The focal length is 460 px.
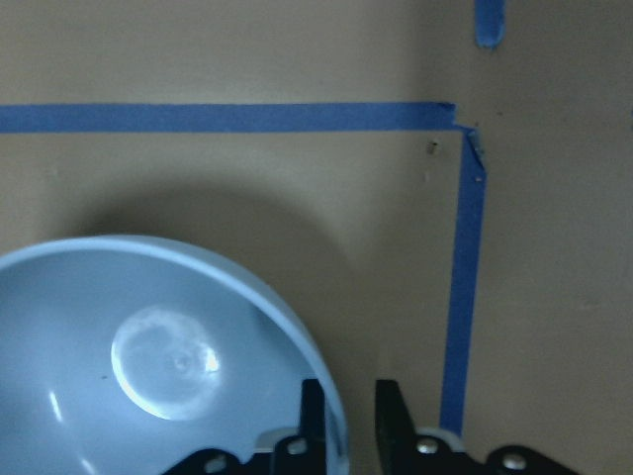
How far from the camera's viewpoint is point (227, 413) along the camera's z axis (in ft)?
0.607

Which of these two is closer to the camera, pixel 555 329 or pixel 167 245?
pixel 167 245

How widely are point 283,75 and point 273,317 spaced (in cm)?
8.5

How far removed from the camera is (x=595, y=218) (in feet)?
0.560

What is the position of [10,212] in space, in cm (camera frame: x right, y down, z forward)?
(-11.9, -0.9, 17.5)

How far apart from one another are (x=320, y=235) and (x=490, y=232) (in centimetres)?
6.4

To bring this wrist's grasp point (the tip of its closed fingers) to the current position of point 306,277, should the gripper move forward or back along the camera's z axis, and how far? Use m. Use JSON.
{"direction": "forward", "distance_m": 0.019}

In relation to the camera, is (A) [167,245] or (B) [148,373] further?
(B) [148,373]

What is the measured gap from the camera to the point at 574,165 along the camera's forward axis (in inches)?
6.53

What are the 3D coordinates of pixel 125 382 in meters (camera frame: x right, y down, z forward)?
(-0.079, 0.059, 0.185)

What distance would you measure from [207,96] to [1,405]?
0.443ft

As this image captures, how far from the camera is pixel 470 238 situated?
174 millimetres

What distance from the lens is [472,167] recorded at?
16.7cm

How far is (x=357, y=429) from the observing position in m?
0.198

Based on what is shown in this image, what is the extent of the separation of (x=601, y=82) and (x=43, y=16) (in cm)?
19.4

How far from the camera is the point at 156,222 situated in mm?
175

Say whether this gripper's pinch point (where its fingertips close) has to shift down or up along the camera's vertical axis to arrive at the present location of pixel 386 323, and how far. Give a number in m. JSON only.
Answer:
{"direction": "up", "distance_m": 0.024}

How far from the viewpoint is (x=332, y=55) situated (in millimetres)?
158

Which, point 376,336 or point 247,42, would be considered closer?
point 247,42

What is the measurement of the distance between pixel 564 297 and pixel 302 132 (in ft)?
0.394

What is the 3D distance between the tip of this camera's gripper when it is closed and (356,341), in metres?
0.030

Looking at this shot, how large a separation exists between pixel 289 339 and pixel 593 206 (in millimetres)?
124

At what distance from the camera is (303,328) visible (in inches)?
6.82

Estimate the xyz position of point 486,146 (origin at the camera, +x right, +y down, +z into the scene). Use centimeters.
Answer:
(6.0, -3.2, 16.5)

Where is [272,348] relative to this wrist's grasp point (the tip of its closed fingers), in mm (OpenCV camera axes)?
(-30, -16, 14)
